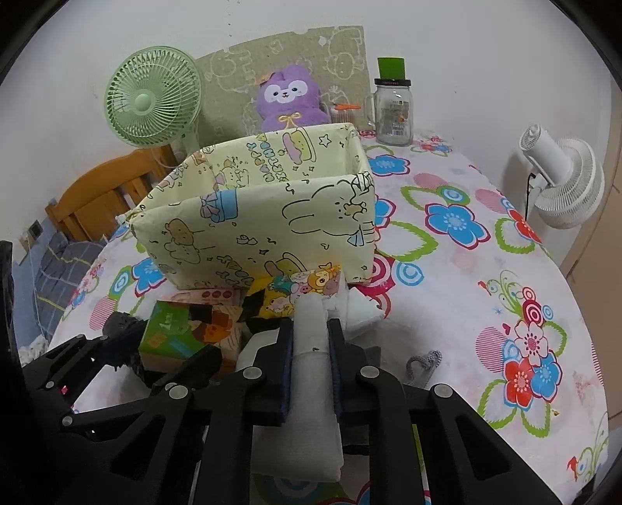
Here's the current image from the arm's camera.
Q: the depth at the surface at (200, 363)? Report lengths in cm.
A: about 11.7 centimeters
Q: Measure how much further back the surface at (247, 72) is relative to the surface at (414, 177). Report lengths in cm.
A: about 10.5 centimeters
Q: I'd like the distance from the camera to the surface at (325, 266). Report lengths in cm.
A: about 17.7 centimeters
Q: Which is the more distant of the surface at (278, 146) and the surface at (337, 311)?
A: the surface at (278, 146)
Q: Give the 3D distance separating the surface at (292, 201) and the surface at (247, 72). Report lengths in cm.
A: about 52.6 centimeters
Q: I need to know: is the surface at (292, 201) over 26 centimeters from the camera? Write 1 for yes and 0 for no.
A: 0
